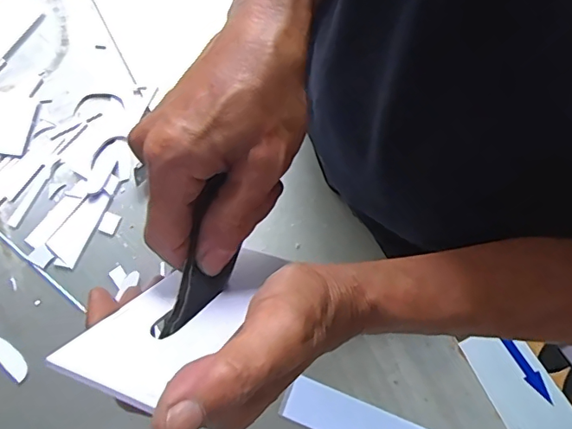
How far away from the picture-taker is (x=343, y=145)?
0.336 m

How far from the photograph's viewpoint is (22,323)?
0.447 meters

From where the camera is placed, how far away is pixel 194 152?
8.13 inches

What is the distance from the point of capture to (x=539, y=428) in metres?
1.186

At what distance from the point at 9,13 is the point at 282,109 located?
462 mm

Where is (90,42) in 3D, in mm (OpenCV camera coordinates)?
(-213, -187, 523)

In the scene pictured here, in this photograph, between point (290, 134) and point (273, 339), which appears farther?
point (290, 134)

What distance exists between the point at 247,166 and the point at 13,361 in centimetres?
35.5

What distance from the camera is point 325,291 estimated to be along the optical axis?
0.764 ft

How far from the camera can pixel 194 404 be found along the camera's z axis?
0.550 ft

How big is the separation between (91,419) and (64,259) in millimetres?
149

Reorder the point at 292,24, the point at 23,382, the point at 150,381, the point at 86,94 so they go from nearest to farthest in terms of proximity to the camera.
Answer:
the point at 150,381, the point at 292,24, the point at 23,382, the point at 86,94

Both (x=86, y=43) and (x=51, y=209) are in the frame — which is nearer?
(x=51, y=209)

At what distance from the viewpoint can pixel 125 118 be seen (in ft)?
1.638

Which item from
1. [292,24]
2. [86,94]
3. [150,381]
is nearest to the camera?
[150,381]

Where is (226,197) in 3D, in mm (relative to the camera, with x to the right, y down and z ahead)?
(-28, -8, 227)

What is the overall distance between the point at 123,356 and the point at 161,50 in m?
0.404

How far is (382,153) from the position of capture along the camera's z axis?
0.961 feet

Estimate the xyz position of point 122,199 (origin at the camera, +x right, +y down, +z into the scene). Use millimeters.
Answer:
(-163, -15, 478)

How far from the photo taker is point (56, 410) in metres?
0.426

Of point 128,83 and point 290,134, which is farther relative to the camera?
point 128,83

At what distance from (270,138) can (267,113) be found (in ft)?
0.037

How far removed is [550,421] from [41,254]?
121.1 cm
